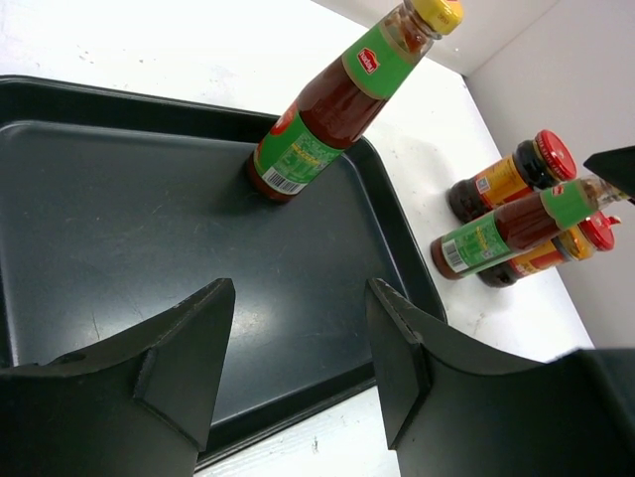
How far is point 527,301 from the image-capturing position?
0.530 m

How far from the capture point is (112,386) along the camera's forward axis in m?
0.063

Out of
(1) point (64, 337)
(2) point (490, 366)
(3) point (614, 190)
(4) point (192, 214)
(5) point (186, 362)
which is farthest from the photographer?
(3) point (614, 190)

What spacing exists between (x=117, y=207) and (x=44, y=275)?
0.061m

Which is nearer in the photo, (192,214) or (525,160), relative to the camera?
(192,214)

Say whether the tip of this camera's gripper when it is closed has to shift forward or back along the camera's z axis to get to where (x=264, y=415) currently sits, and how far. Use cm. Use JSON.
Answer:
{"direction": "forward", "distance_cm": 9.5}

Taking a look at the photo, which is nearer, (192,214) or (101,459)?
(101,459)

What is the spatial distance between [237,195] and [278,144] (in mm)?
55

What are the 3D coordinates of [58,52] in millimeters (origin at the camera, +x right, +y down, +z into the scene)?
(-179, -136, 272)

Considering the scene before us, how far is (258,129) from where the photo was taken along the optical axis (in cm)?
33.9

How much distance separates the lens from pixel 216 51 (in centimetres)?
37.0

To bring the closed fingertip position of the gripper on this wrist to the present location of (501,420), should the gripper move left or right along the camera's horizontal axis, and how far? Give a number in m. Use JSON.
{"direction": "right", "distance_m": 0.029}

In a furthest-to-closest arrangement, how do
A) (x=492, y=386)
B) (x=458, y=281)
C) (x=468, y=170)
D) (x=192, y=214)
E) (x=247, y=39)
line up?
1. (x=468, y=170)
2. (x=458, y=281)
3. (x=247, y=39)
4. (x=192, y=214)
5. (x=492, y=386)

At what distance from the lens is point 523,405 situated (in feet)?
0.143

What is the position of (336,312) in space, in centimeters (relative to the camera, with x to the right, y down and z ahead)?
(2.2, 5.7, 32.1)

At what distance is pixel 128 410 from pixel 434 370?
0.179 ft

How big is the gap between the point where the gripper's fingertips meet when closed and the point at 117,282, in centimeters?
13.8

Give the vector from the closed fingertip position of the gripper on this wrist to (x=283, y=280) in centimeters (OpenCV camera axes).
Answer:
(-1.6, 1.2, 15.4)

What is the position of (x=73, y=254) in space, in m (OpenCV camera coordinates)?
(-0.138, 0.006, 0.224)

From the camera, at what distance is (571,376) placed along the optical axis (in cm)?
3.5

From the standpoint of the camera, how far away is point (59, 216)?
228mm

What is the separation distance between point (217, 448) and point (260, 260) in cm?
13.3

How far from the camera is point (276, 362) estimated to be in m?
0.271

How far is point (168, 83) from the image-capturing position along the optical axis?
318mm

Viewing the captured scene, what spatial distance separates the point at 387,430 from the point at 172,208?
21.7 centimetres

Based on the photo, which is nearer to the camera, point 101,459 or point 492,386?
point 492,386

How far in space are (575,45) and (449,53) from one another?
0.208 m
